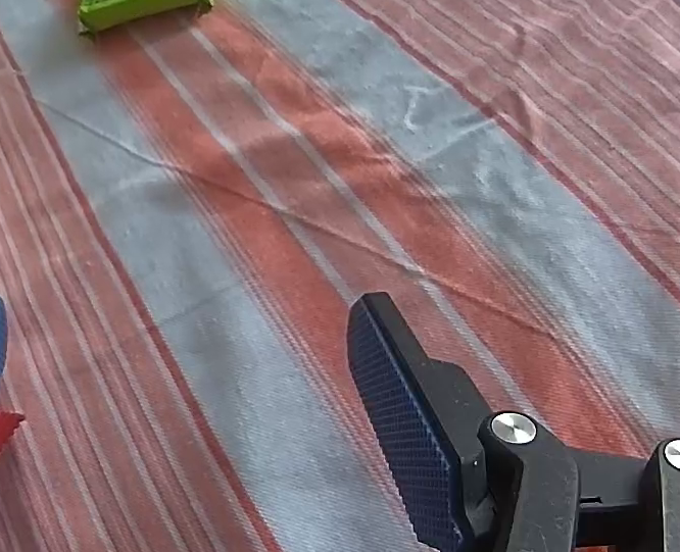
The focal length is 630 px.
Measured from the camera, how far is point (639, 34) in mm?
175

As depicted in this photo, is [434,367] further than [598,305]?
No

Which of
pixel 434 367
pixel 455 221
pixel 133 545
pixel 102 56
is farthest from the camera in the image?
pixel 102 56

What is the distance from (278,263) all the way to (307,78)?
6.3 centimetres

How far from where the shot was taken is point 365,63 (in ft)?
0.621

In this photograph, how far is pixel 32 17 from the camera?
0.757 ft

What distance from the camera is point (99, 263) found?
0.175m

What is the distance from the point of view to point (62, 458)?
5.99 inches

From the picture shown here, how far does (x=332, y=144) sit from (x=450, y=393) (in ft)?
0.336

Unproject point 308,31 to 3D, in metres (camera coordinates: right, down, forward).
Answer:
(-0.009, -0.081, 0.199)

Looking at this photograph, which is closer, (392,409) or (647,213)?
(392,409)

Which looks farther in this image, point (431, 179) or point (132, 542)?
point (431, 179)

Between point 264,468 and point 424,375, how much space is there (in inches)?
2.46

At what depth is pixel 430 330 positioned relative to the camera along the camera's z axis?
0.153 metres

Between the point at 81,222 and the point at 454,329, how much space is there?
0.377 feet

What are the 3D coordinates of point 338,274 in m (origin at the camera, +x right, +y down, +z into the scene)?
(0.000, 0.000, 0.163)

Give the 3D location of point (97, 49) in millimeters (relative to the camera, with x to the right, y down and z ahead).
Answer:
(-90, -84, 213)

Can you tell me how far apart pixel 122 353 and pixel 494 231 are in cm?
10.3

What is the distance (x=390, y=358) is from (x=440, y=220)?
69 mm

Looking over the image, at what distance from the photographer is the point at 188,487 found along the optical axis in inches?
5.74

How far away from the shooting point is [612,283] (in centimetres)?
14.9

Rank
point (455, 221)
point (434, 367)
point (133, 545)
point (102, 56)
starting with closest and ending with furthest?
point (434, 367), point (133, 545), point (455, 221), point (102, 56)

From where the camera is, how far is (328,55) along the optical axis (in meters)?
0.192
